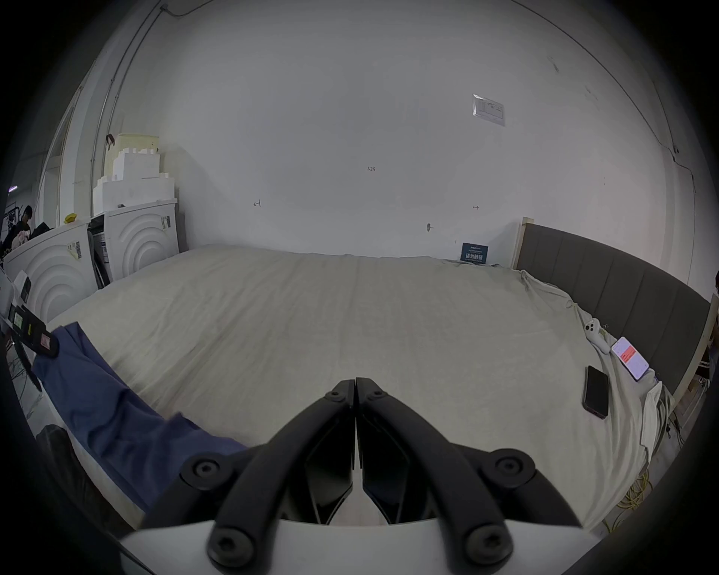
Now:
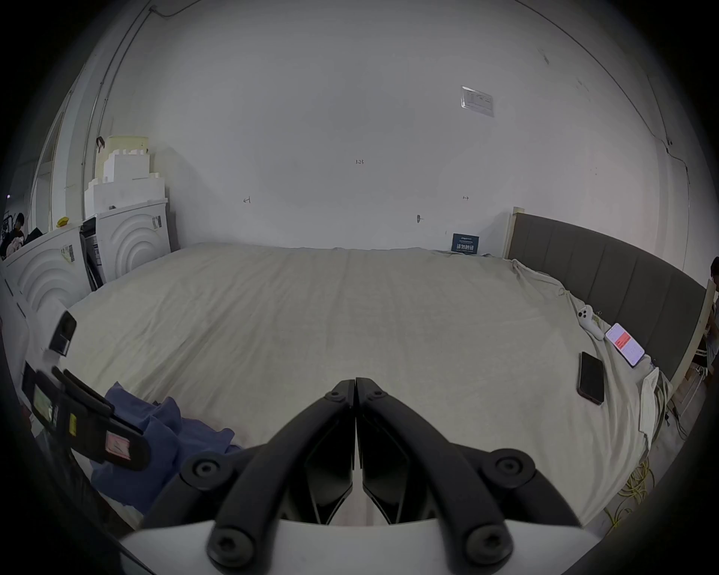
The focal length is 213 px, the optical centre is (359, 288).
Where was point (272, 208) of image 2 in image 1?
[283, 213]
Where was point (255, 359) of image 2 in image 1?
[267, 368]
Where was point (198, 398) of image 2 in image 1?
[209, 406]
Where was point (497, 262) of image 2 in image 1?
[505, 273]
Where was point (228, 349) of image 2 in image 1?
[239, 357]
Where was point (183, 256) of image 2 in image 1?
[192, 258]
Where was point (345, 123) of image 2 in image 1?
[357, 129]
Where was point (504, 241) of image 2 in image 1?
[513, 251]
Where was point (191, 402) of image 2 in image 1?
[201, 411]
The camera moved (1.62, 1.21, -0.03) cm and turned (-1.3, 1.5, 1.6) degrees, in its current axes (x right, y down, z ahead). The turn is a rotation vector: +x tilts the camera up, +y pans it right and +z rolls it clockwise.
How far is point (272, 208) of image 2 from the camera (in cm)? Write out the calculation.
Match in image 1: (283, 213)
Lens distortion: too large to triangulate
Estimated depth ≈ 107.7 cm
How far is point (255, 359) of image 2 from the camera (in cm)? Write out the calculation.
Match in image 1: (267, 368)
Lens distortion: too large to triangulate
Estimated depth ≈ 32.2 cm
